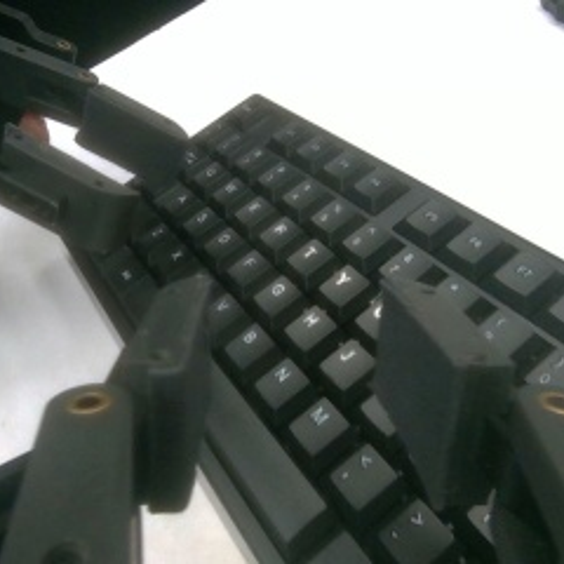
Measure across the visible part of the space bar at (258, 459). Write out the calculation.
Real span ≈ 1.7 cm
Edge pixels: (231, 479), (279, 445)
Span in the image = √((279 - 231)² + (479 - 445)²) = 59 px
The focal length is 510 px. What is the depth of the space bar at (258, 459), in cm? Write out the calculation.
Distance from the camera = focal length × real span / span in the image = 510 × 1.7 / 59 = 14.7 cm
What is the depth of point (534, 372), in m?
0.138
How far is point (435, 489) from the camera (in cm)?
7.8
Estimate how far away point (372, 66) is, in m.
0.294
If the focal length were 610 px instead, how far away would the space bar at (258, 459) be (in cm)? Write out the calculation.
Distance from the camera = focal length × real span / span in the image = 610 × 1.7 / 59 = 17.6 cm
